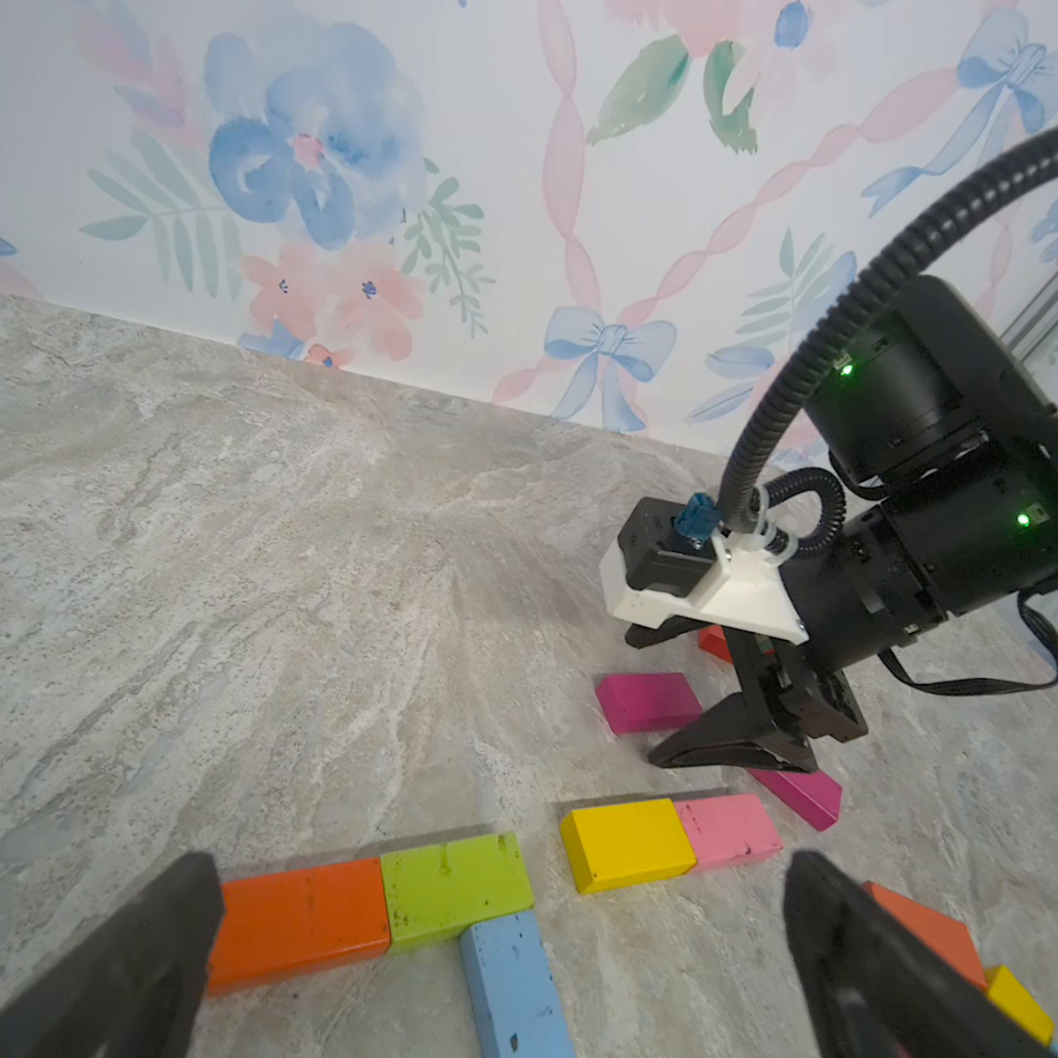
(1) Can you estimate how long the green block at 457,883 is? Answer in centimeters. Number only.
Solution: 5.7
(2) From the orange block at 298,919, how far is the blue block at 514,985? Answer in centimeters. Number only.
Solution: 8.0
